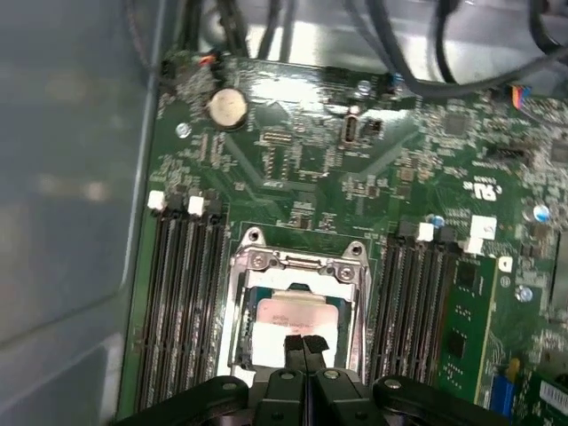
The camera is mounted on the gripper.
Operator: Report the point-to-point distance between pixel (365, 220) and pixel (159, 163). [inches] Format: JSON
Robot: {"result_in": 4.6}
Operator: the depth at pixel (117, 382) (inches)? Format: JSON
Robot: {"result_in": 7.6}
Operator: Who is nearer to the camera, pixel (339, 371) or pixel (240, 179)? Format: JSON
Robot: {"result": "pixel (339, 371)"}
